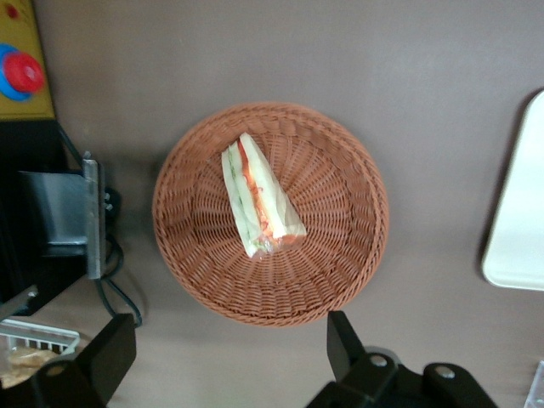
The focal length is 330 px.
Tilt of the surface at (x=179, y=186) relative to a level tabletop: 63 degrees
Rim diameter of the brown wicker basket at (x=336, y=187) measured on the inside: 273 millimetres
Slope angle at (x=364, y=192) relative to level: 65 degrees
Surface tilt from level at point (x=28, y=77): 71 degrees
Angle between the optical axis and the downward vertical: 17 degrees
